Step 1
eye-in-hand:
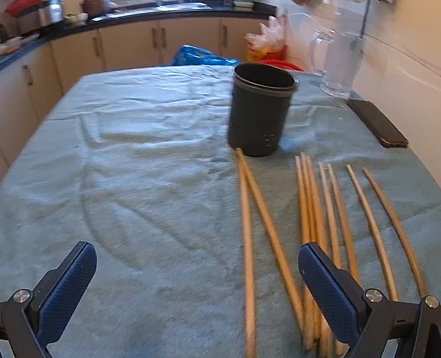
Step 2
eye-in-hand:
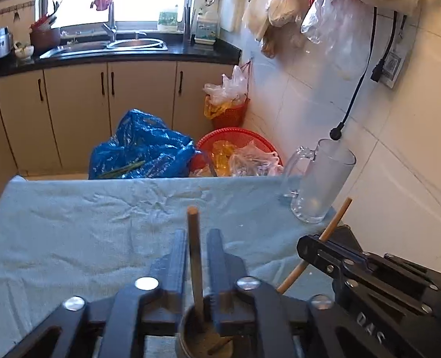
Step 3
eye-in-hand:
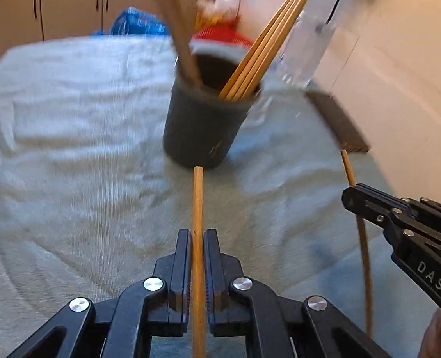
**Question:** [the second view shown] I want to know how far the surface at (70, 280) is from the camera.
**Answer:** The z-distance from the camera to the surface at (70, 280) is 0.268 m.

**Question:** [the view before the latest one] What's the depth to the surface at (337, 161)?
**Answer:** The image puts the surface at (337, 161) at a depth of 0.366 m.

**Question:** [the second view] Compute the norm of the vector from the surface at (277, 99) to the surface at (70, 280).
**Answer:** The surface at (277, 99) and the surface at (70, 280) sit about 0.913 m from each other.

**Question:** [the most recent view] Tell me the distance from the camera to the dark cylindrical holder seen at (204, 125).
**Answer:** The dark cylindrical holder seen at (204, 125) is at a depth of 0.206 m.

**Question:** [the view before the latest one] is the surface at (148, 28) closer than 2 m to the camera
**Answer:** yes

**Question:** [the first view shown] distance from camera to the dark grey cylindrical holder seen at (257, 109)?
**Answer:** The distance from the camera to the dark grey cylindrical holder seen at (257, 109) is 0.262 m.

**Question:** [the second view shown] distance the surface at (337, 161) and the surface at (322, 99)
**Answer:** The distance from the surface at (337, 161) to the surface at (322, 99) is 0.392 m.

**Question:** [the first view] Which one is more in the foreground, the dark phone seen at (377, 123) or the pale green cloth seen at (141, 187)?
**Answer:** Of the dark phone seen at (377, 123) and the pale green cloth seen at (141, 187), nearest the camera position is the pale green cloth.

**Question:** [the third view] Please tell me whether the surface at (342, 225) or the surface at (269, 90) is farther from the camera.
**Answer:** From the camera's viewpoint, the farther of the surface at (342, 225) and the surface at (269, 90) is the surface at (269, 90).

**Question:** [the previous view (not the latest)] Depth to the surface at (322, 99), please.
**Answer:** The surface at (322, 99) has a depth from the camera of 0.669 m.

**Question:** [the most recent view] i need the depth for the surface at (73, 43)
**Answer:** Judging by eye, the surface at (73, 43) is 0.360 m from the camera.

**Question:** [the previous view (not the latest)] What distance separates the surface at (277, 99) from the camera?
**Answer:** Along the camera's viewing axis, the surface at (277, 99) is 0.916 m out.

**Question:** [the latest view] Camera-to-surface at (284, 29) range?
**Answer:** From the lens, the surface at (284, 29) is about 0.186 m away.

